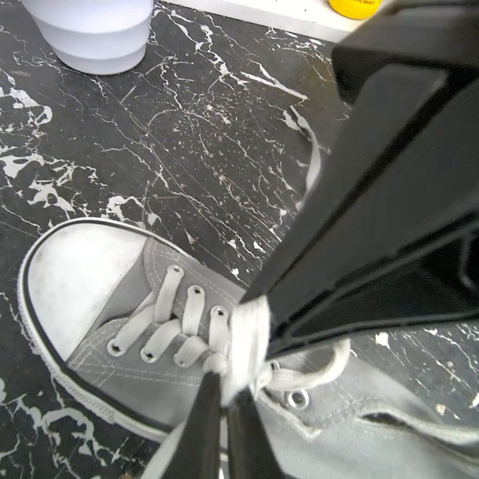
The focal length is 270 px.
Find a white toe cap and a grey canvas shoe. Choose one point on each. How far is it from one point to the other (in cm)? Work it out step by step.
White toe cap: at (84, 258), depth ≈ 14.0 cm
Grey canvas shoe: at (127, 310), depth ≈ 13.3 cm
Offset in the image plane ≈ 3.4 cm
Depth offset = 14.0 - 13.3 = 0.7 cm
Total distance = √(offset in the image plane² + depth offset²) = √(3.4² + 0.7²) = 3.5 cm
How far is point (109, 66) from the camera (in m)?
0.254
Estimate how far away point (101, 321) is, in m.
0.131
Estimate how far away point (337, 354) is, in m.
0.121
